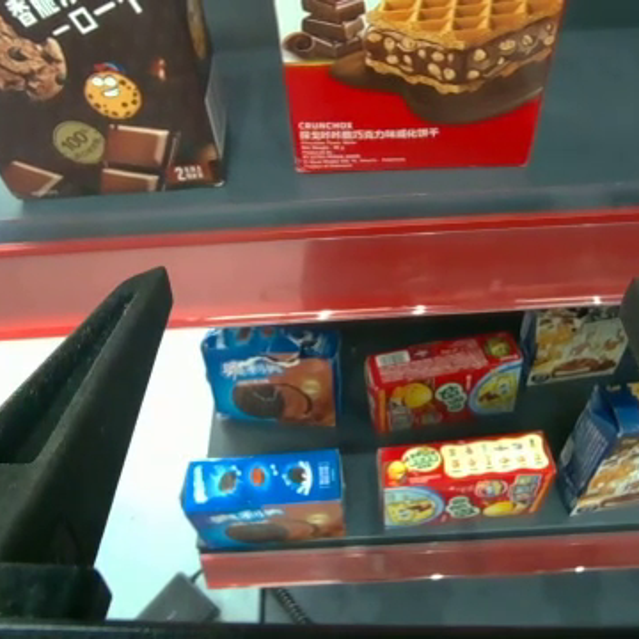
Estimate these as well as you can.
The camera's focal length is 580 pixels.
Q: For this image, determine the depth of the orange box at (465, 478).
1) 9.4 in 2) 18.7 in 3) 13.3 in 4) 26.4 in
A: 2
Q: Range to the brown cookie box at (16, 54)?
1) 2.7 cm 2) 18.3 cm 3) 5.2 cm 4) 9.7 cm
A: 2
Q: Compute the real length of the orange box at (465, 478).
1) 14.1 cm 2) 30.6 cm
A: 1
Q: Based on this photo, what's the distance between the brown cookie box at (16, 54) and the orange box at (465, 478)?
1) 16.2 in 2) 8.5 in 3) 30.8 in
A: 1
